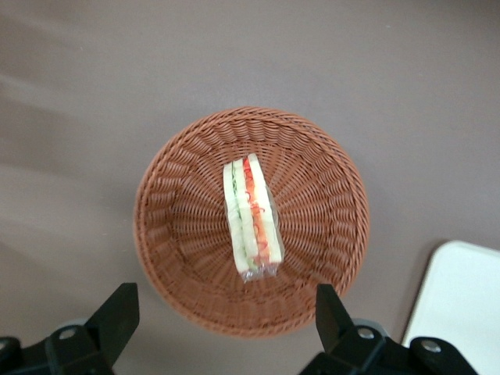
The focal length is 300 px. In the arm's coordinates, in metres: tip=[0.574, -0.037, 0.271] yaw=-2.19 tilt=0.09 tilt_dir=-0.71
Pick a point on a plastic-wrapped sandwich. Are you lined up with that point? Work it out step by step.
Plastic-wrapped sandwich: pixel (252, 218)
Going straight down, the gripper lands at: (238, 228)
Gap right in the picture ≈ 0.015 m
Gap up in the picture ≈ 0.010 m
Picture right, in the arm's axes = (cos(yaw), sin(yaw)) = (cos(-2.19), sin(-2.19)) = (-0.580, -0.814)
Picture up, in the arm's axes = (-sin(yaw), cos(yaw)) = (0.814, -0.580)
Move = gap right × picture right + gap up × picture up = 0.015 × (-0.580, -0.814) + 0.010 × (0.814, -0.580) = (-0.001, -0.018) m
Goal = tip + move = (0.574, -0.037) + (-0.001, -0.018) = (0.573, -0.055) m
Length of the move = √((-0.001)² + (-0.018)²) = 0.018 m
Lined up (within 0.02 m)? 0.018 < 0.02, so yes
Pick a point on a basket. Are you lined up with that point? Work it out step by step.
Basket: pixel (181, 230)
Going straight down, the gripper lands at: (238, 228)
Gap right in the picture ≈ -0.084 m
Gap up in the picture ≈ -0.020 m
Picture right, in the arm's axes = (cos(yaw), sin(yaw)) = (cos(-2.19), sin(-2.19)) = (-0.580, -0.814)
Picture up, in the arm's axes = (-sin(yaw), cos(yaw)) = (0.814, -0.580)
Move = gap right × picture right + gap up × picture up = -0.084 × (-0.580, -0.814) + (-0.020) × (0.814, -0.580) = (0.032, 0.080) m
Goal = tip + move = (0.574, -0.037) + (0.032, 0.080) = (0.606, 0.043) m
Length of the move = √(0.032² + 0.080²) = 0.086 m
Lined up (within 0.02 m)? 0.086 ≥ 0.02, so no
